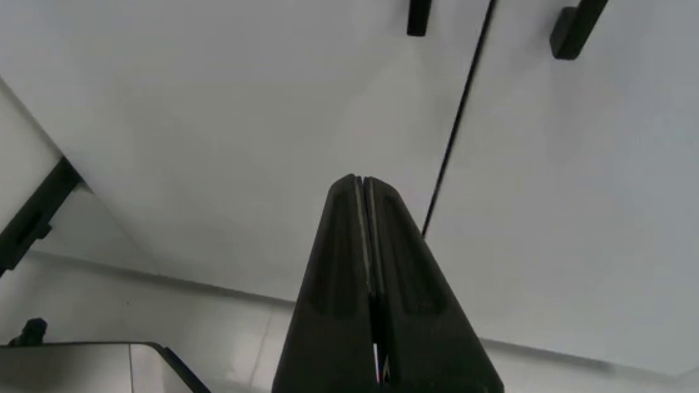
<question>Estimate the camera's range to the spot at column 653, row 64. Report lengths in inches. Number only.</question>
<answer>9.3</answer>
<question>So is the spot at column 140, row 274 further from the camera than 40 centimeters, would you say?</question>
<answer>Yes</answer>
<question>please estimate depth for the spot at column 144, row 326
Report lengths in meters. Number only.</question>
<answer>0.656</answer>
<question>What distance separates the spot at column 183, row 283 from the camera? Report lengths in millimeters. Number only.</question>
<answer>689</answer>
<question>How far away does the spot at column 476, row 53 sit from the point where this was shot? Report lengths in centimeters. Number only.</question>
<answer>25.2</answer>
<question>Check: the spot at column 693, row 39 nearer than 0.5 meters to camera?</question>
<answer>Yes</answer>
